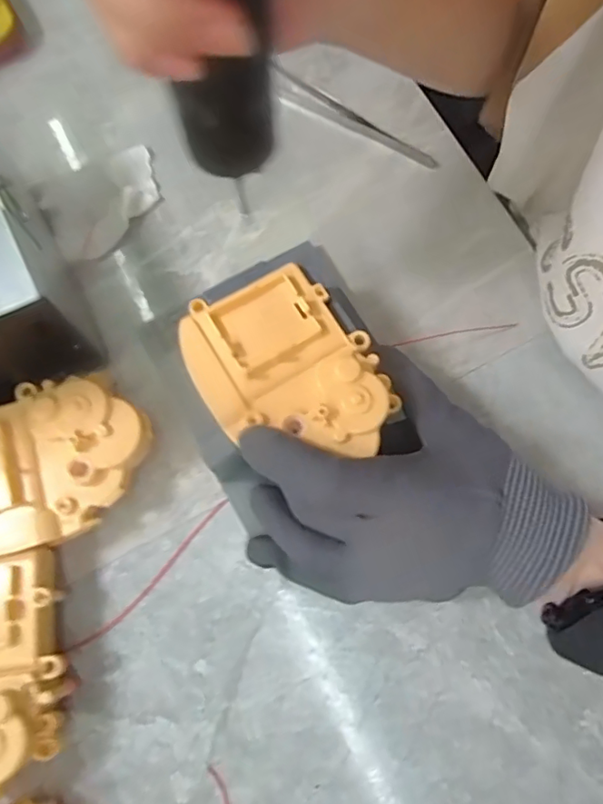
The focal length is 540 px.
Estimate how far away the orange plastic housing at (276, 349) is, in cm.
23.5
